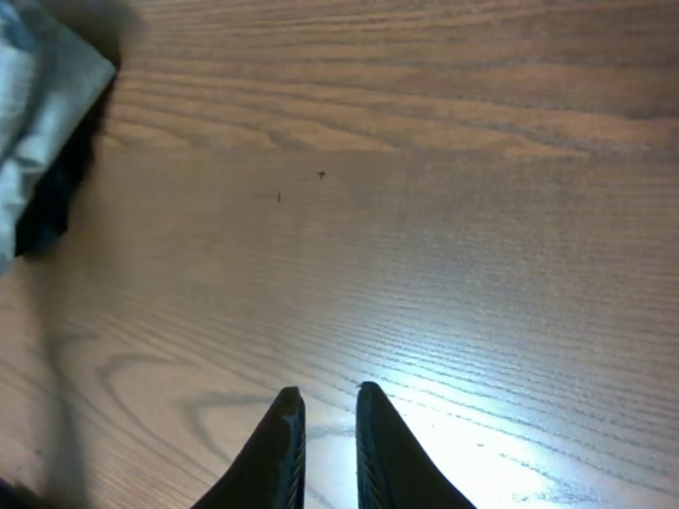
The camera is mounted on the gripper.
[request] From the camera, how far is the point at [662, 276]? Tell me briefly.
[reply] Close to 0.233 meters.
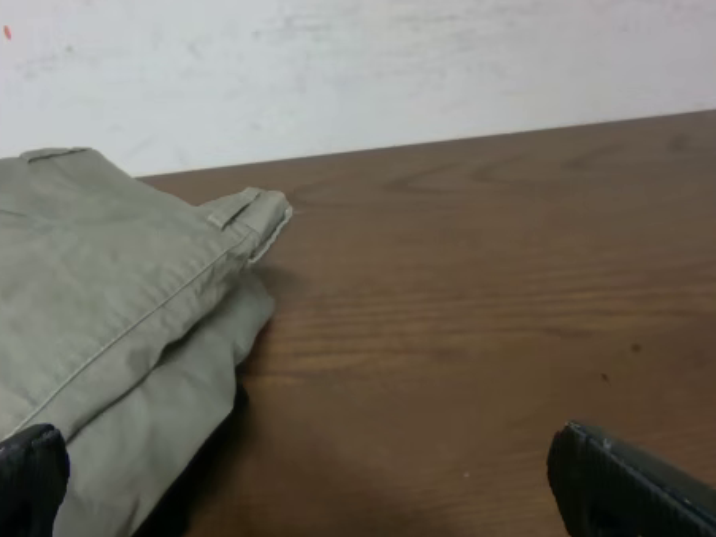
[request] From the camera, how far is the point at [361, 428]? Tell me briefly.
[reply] Close to 0.295 meters.
